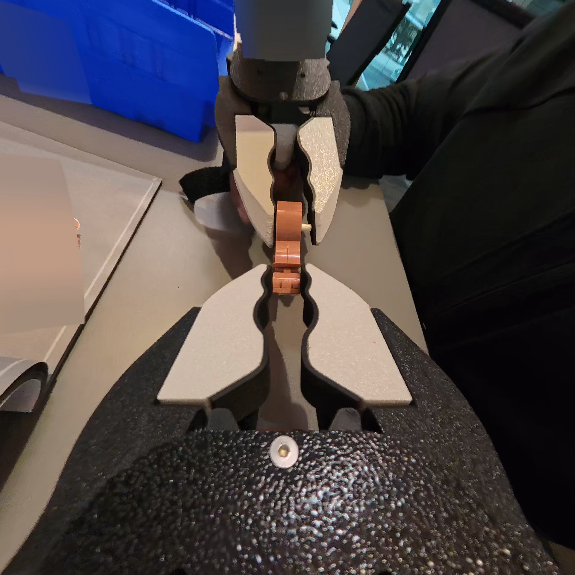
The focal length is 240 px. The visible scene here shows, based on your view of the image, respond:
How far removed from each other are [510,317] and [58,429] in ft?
1.060

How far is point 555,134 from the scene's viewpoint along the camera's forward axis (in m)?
0.206

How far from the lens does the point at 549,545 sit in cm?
20.5

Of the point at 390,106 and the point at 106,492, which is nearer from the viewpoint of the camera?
the point at 106,492

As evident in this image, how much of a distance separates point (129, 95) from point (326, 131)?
202mm

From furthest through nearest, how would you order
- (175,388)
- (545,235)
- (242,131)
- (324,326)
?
1. (545,235)
2. (242,131)
3. (324,326)
4. (175,388)

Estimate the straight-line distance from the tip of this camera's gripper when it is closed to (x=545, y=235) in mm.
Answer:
219

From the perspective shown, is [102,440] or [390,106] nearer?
[102,440]

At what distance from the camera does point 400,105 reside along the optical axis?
1.104 ft

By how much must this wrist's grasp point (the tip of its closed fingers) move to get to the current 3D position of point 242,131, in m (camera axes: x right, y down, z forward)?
(-0.030, -0.095, 0.022)

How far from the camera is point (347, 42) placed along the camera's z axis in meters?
0.893

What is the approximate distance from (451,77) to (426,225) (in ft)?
0.672

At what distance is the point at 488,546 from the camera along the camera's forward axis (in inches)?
1.50

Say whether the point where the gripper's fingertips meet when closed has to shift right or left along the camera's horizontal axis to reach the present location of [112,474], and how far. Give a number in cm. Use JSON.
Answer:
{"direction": "left", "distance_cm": 3.5}

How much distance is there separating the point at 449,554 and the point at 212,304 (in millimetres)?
87

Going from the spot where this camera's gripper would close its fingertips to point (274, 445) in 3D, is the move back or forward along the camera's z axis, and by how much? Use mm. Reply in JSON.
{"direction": "back", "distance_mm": 92}

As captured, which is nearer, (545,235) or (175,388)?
(175,388)

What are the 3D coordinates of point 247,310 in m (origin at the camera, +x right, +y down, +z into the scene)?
(-0.015, 0.009, 0.092)

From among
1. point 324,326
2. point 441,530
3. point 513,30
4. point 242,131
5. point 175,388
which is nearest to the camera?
point 441,530

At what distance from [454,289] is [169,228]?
28.8 centimetres

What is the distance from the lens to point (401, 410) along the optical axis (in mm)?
61

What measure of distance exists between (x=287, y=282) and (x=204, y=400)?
8.2cm

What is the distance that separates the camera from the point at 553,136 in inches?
8.14

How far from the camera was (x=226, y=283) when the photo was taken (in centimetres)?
20.4

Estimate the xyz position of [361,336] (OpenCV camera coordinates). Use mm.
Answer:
(25, 17, 82)

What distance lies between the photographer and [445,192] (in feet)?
0.948

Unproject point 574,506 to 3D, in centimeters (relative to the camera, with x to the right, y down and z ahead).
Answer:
(20.9, 16.0, 17.6)
